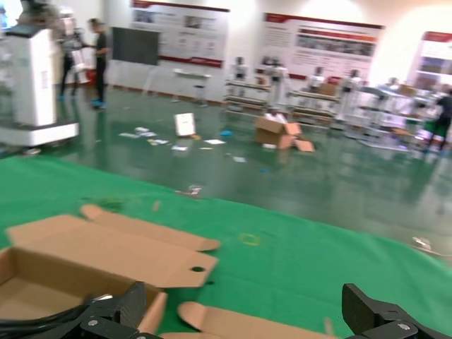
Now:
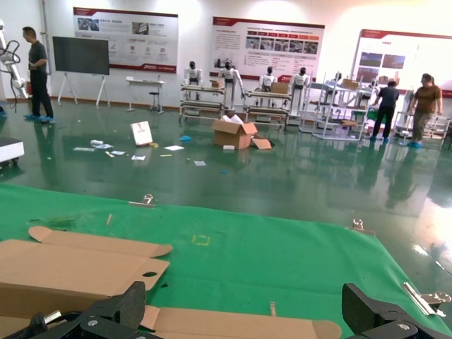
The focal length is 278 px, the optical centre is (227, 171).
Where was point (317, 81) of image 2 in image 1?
[369, 85]
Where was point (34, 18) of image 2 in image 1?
[97, 9]
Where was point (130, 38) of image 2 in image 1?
[181, 31]
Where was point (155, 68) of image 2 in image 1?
[202, 61]
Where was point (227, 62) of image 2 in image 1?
[275, 60]
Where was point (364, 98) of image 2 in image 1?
[419, 106]
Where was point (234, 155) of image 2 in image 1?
[273, 155]
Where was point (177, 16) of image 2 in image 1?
[229, 11]
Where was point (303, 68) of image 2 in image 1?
[354, 71]
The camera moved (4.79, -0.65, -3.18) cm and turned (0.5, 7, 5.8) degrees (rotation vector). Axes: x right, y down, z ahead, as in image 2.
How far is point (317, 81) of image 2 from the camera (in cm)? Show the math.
In image 1: (369, 85)
Lens distortion: small
Without the rotation = (369, 85) rotated by (-0.5, -7, -5.8) degrees = (320, 80)
Shift in x = 320 - 317 = 3 px, too small to triangulate
Depth by eye: about 506.6 cm
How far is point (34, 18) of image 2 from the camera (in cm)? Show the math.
In image 1: (97, 9)
Lens distortion: small
Without the rotation = (97, 9) rotated by (-0.5, -7, -5.8) degrees = (36, 17)
Shift in x = 36 - 34 = 2 px, too small to triangulate
Depth by eye: about 543.8 cm
